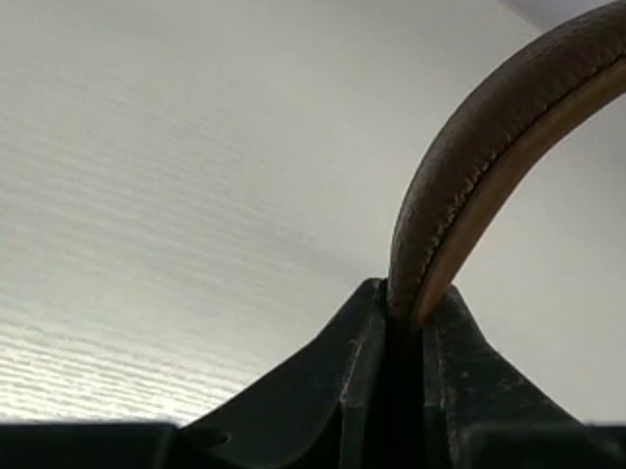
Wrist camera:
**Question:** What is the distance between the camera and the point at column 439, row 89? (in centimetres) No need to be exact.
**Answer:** 50 cm

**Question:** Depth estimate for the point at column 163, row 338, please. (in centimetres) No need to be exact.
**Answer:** 33 cm

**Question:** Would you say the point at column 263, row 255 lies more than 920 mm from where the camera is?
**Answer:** no

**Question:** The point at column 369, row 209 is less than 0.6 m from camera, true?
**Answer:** yes

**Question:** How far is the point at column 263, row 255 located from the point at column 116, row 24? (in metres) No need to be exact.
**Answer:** 0.13 m

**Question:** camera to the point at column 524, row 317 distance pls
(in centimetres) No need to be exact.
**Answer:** 47 cm

